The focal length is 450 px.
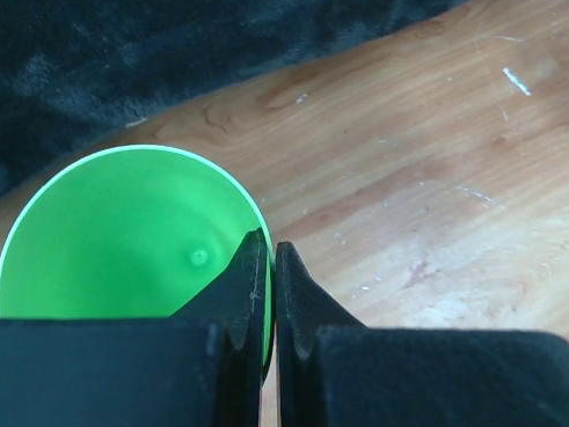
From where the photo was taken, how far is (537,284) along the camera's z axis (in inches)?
12.02

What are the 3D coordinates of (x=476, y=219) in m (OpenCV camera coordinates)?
(0.132, 0.004, 0.313)

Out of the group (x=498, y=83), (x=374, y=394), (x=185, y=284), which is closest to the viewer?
(x=374, y=394)

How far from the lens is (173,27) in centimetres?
19.3

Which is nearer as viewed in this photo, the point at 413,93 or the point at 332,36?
the point at 332,36

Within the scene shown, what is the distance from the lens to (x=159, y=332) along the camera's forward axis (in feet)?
0.111

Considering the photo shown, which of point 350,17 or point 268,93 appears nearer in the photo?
point 350,17

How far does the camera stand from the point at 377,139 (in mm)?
324

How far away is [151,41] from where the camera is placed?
19.5cm

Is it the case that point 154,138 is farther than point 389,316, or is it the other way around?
point 154,138

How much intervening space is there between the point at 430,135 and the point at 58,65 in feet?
0.794

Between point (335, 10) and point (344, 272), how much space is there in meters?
0.173

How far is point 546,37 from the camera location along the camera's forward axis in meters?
0.330

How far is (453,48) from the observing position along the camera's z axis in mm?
332

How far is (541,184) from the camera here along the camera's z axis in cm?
31.5

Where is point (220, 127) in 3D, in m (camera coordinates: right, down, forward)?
(-0.047, -0.063, 0.330)

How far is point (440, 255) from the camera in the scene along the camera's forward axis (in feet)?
1.019

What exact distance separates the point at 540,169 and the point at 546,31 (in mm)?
106

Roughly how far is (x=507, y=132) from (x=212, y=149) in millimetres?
211

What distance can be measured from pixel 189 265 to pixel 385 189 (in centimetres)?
17.4

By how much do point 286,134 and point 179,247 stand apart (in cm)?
16.7

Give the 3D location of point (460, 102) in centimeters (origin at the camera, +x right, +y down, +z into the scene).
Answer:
(12.7, -8.1, 32.5)

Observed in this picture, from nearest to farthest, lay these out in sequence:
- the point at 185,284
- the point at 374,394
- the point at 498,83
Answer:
1. the point at 374,394
2. the point at 185,284
3. the point at 498,83
